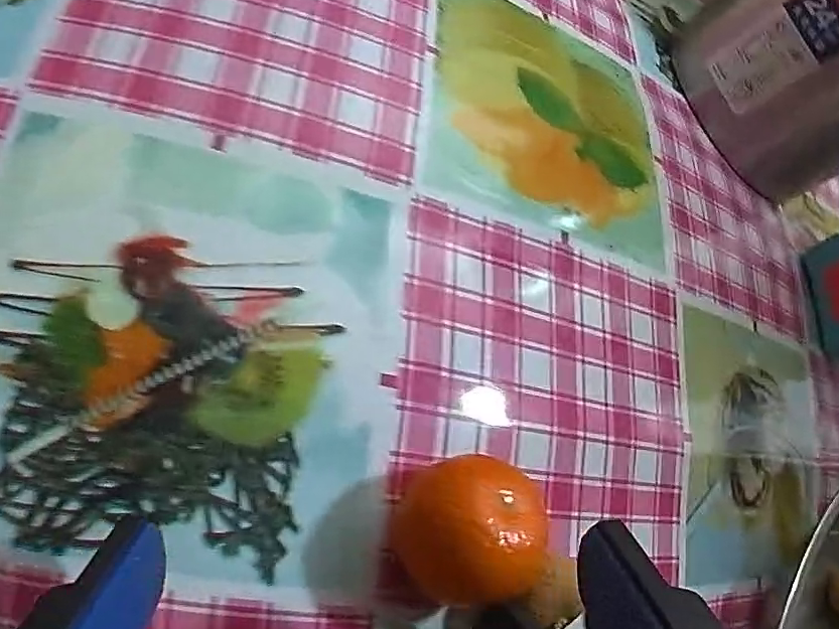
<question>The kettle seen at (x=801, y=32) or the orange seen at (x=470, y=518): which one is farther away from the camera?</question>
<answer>The kettle</answer>
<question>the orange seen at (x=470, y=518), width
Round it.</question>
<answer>Approx. 4 centimeters</answer>
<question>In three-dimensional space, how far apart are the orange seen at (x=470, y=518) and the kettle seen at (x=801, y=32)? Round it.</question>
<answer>Approx. 27 centimeters</answer>
